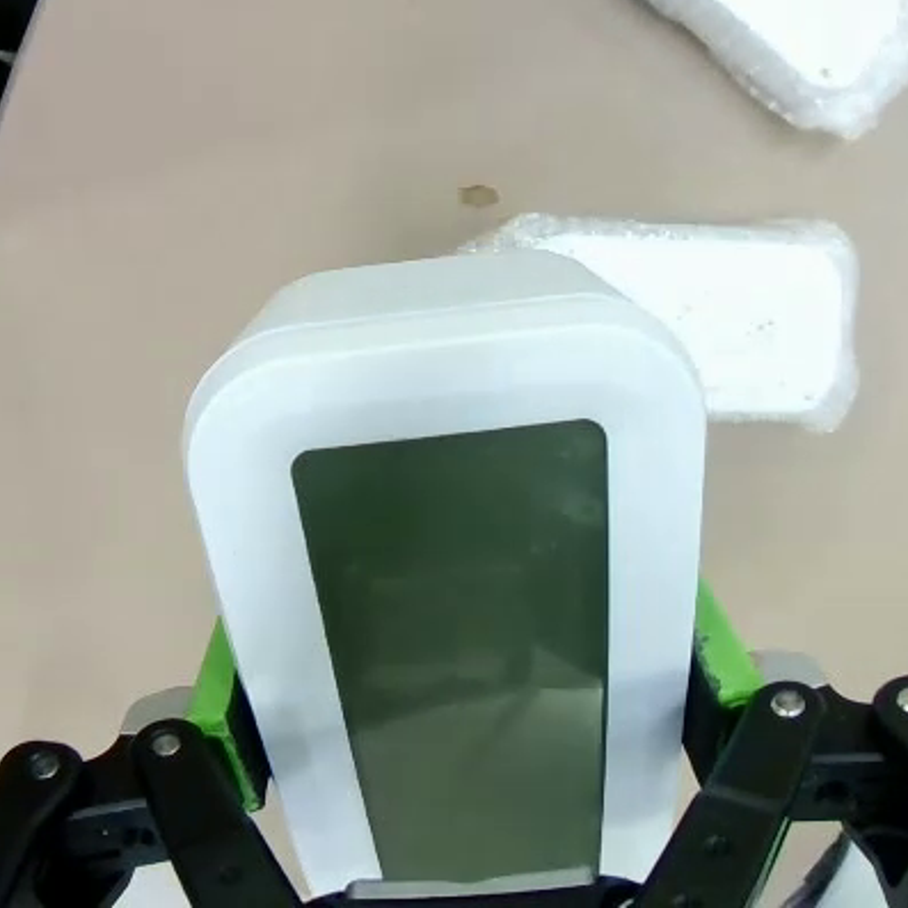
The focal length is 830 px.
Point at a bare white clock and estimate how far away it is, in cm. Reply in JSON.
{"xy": [456, 543], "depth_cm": 10.6}
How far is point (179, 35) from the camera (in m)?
0.360
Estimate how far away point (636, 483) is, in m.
0.104
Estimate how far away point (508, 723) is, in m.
0.116
